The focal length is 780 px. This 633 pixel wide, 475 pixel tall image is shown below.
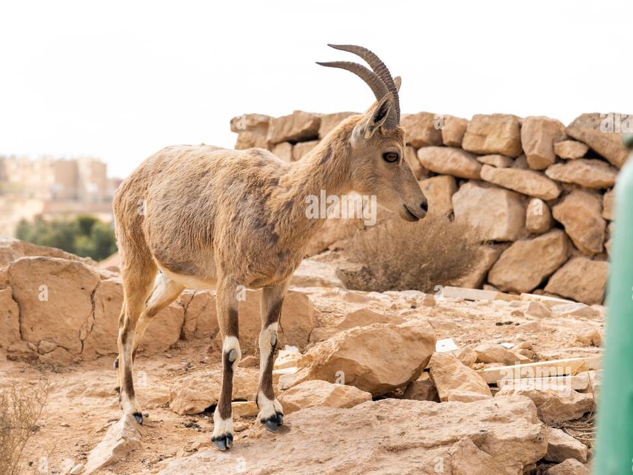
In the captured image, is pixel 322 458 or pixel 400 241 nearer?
pixel 322 458

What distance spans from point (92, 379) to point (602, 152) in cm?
970

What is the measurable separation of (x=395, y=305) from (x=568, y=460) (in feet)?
15.5

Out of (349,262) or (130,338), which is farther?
(349,262)

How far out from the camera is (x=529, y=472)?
4.73 metres

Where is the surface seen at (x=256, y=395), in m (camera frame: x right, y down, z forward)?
(-0.45, 1.19, 5.88)

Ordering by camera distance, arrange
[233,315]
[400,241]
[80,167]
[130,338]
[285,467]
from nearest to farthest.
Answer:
[285,467] → [233,315] → [130,338] → [400,241] → [80,167]

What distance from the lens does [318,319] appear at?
832 centimetres

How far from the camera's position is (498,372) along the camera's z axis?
6.30 m

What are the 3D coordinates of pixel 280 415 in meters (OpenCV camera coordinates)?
(-0.25, 1.24, 5.41)

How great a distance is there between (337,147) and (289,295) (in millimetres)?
2800

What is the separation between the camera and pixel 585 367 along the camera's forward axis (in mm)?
6446

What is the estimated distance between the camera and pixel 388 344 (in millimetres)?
5988

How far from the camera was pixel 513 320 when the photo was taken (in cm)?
867

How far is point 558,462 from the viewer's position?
4.79 metres

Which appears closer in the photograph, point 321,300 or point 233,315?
point 233,315

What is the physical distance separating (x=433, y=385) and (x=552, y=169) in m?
8.57

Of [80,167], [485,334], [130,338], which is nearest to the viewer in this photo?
[130,338]

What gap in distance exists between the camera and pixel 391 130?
5538mm

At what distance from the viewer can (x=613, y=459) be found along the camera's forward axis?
1.82 meters

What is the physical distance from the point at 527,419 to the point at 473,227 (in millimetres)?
8966

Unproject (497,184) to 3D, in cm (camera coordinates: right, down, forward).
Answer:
(334, -98, 1424)

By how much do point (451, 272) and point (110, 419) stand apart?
701 centimetres
